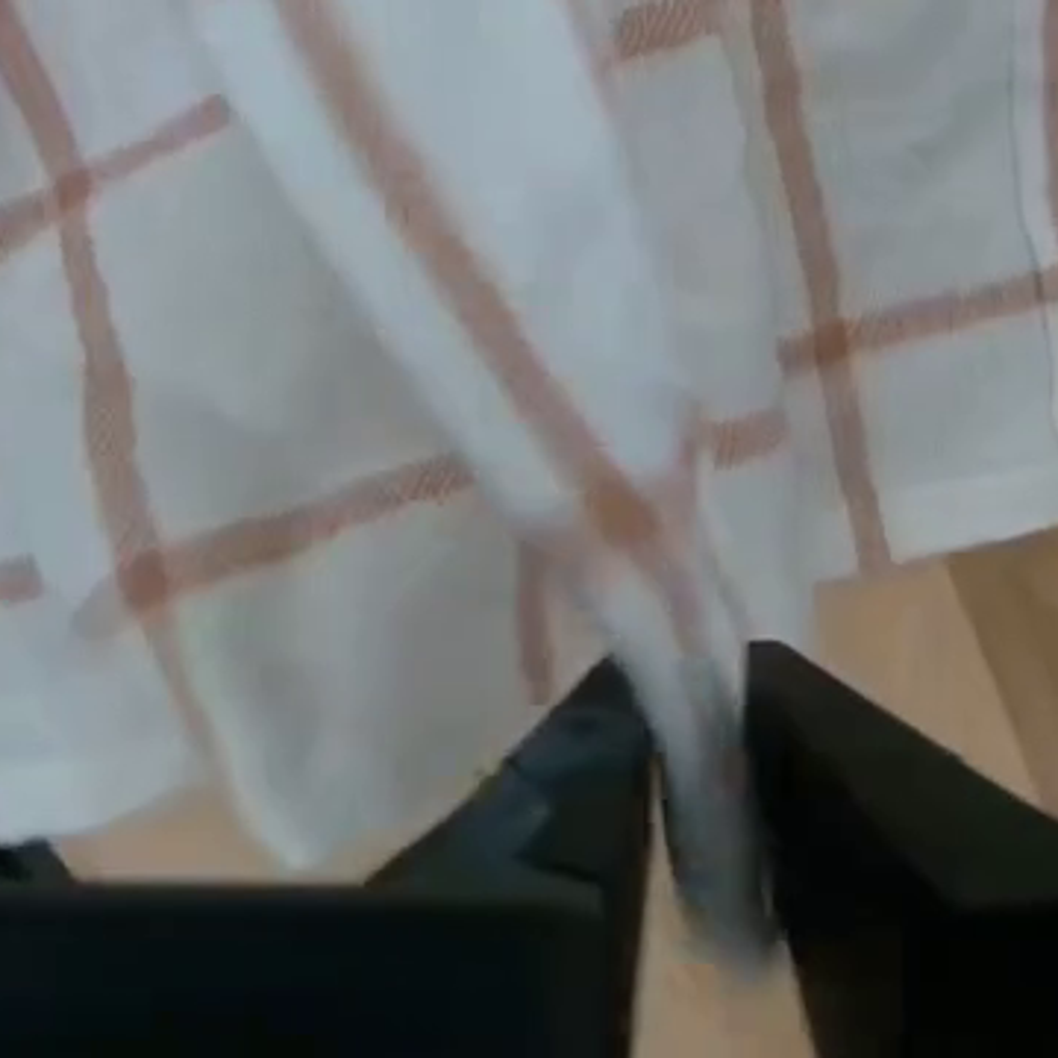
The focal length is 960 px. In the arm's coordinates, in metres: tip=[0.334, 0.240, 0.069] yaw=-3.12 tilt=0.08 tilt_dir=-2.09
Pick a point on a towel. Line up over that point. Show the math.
Towel: at (665, 636)
Going straight down, the gripper lands at: (702, 690)
Error right in the picture ≈ -0.005 m
Error up in the picture ≈ 0.011 m
Picture right, in the arm's axes = (cos(yaw), sin(yaw)) = (cos(-3.12), sin(-3.12)) = (-1.000, -0.022)
Picture up, in the arm's axes = (-sin(yaw), cos(yaw)) = (0.022, -1.000)
Move = error right × picture right + error up × picture up = -0.005 × (-1.000, -0.022) + 0.011 × (0.022, -1.000) = (0.005, -0.011) m
Goal = tip + move = (0.334, 0.240) + (0.005, -0.011) = (0.339, 0.229) m
Distance to move = √(0.005² + (-0.011)²) = 0.012 m
Lined up before the move (within 0.02 m)? 0.012 < 0.02, so yes
